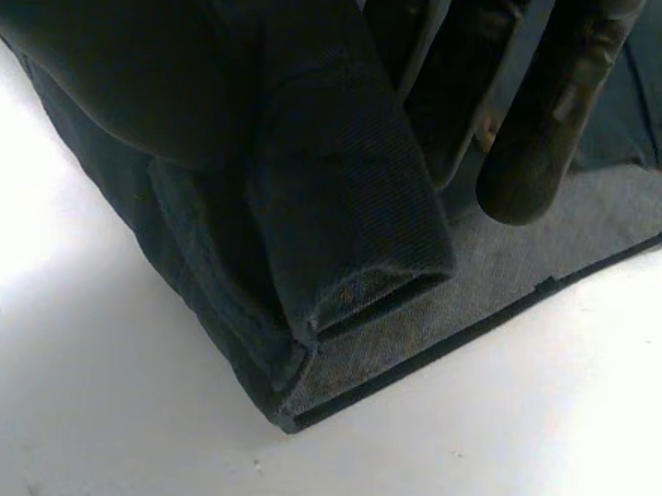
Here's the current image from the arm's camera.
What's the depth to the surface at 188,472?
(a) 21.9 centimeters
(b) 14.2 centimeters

(b)

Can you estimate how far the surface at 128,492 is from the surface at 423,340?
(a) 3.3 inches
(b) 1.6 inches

(a)

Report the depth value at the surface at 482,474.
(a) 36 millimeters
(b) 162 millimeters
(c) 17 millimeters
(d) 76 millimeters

(b)

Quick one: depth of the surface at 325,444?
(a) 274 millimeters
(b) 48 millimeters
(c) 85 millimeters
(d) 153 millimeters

(d)

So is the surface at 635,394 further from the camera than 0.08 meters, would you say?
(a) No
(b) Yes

(b)

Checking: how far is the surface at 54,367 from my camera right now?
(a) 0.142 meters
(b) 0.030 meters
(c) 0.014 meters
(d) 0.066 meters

(a)

